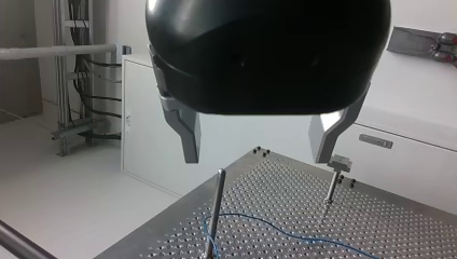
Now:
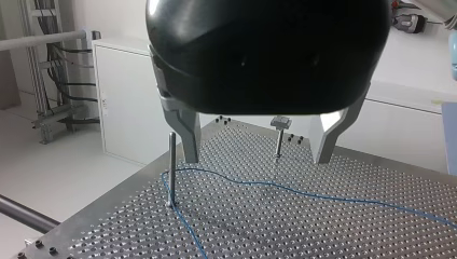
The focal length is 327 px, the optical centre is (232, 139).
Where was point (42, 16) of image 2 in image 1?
[75, 27]
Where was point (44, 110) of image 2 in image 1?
[65, 122]
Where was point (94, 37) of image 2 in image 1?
[124, 52]
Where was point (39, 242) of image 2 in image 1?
out of view
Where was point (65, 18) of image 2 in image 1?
[97, 31]
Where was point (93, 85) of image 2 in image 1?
[118, 101]
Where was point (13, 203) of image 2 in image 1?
[18, 236]
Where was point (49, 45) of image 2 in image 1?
[78, 57]
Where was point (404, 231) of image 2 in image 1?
out of view
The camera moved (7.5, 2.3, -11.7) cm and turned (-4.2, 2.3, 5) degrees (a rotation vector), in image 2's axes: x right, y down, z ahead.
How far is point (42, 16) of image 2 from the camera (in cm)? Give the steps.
Match in image 1: (75, 27)
Lens distortion: small
Without the rotation = (75, 27) rotated by (4.2, -2.3, -5) degrees = (43, 12)
Disparity in y = 12 − 16 = -4 px, too small to triangulate
Depth by eye ≈ 191.6 cm
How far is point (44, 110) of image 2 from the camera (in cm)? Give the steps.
Match in image 1: (65, 122)
Lens distortion: small
Without the rotation = (65, 122) rotated by (4.2, -2.3, -5) degrees = (45, 113)
Disparity in y = 113 − 110 = 3 px, too small to triangulate
Depth by eye ≈ 208.6 cm
